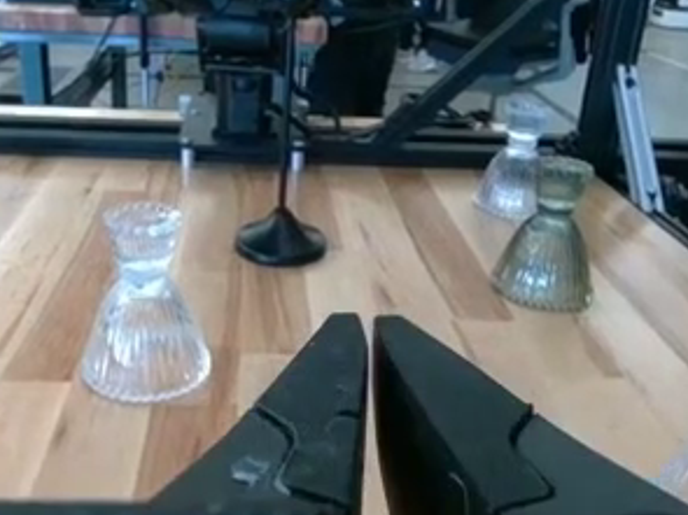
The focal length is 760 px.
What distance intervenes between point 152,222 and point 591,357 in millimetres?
273

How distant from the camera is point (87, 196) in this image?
63.6cm

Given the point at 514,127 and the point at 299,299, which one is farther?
the point at 514,127

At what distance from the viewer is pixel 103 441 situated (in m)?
0.36

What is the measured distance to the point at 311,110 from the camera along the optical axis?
827 millimetres

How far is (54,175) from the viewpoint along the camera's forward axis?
26.68 inches

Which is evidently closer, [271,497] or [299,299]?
[271,497]

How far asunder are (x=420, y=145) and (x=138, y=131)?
299mm

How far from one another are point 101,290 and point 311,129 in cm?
35.6

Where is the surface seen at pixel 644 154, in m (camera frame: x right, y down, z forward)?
(0.285, -0.098, 0.731)

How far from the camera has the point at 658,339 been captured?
0.49 m

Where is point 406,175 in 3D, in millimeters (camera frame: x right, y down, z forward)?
(61, -81, 751)

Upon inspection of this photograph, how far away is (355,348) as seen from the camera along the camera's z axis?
0.09m

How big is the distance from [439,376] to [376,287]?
44.4 cm

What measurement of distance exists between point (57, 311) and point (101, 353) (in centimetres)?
8.0

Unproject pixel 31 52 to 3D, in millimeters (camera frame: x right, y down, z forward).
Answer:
(-735, -482, 1715)

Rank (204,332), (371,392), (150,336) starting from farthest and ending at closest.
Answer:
(204,332) → (150,336) → (371,392)

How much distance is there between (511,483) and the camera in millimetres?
63

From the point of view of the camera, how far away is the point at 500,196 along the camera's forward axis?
679 millimetres

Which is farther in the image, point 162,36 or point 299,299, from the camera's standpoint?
point 162,36

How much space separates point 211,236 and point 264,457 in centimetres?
52.9

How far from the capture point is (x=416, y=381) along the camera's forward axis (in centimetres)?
8.4

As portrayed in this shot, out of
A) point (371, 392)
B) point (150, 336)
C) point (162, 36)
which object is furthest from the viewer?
point (162, 36)
